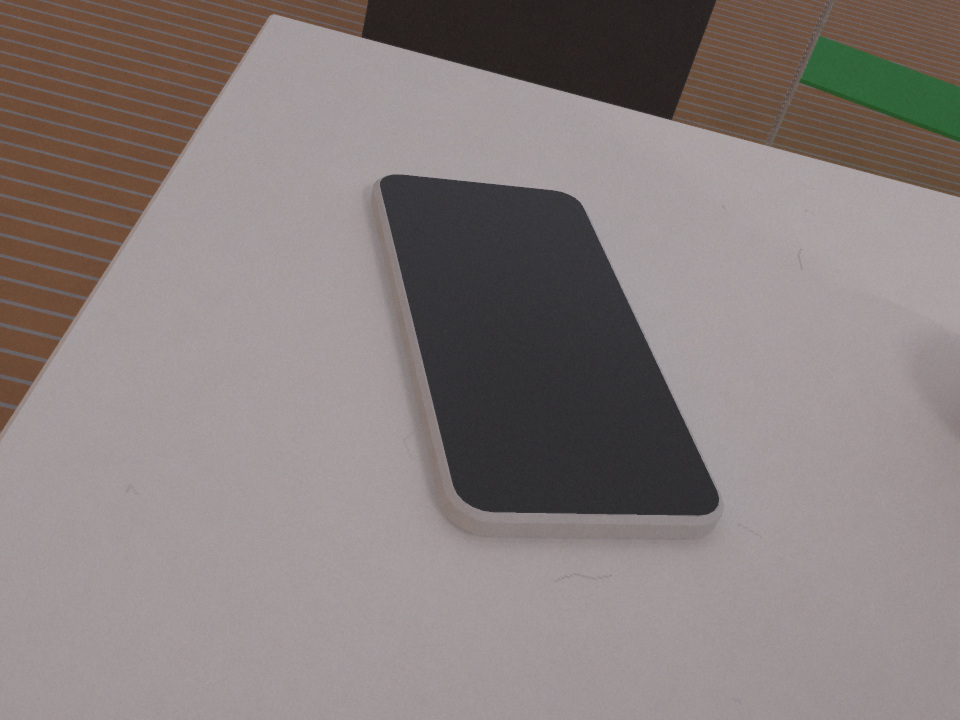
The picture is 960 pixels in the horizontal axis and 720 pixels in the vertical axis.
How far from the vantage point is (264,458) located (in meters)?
0.297

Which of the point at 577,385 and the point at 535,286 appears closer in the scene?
the point at 577,385

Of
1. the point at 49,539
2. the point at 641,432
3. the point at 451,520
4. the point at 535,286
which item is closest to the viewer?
the point at 49,539

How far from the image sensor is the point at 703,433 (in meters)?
0.347

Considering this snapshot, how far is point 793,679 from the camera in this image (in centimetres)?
28.1

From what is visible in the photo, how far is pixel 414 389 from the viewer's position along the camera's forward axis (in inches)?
12.91

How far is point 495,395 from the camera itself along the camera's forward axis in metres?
0.324

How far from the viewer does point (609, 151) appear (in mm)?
475

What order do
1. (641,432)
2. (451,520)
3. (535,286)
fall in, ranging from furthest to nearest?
(535,286), (641,432), (451,520)

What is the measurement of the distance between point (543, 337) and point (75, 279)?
4.629 ft

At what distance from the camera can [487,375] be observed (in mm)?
331

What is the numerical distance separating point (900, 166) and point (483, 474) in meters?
2.530

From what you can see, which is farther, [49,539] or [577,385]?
[577,385]

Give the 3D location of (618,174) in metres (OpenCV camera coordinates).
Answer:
(0.054, -0.073, 0.462)

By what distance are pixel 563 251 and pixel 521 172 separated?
0.064 meters

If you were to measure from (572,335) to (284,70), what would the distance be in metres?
0.184

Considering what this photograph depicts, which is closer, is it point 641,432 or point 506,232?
point 641,432

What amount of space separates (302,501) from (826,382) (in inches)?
7.28

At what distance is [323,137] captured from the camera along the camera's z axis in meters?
0.429

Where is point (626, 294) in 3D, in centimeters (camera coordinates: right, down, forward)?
(4.9, -2.2, 39.6)

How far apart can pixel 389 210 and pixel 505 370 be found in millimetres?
82

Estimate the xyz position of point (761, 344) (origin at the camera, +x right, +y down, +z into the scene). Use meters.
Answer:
(0.094, -0.005, 0.391)

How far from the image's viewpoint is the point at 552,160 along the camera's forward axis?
0.458 meters
